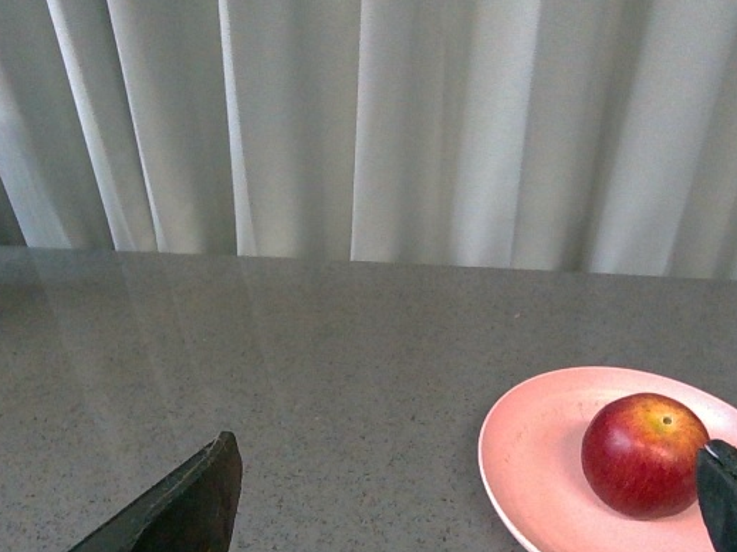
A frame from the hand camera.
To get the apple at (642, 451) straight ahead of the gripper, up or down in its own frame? Go down.
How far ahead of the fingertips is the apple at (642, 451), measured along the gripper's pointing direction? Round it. About 19 cm.
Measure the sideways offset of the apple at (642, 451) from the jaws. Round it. 13 cm right, more or less.
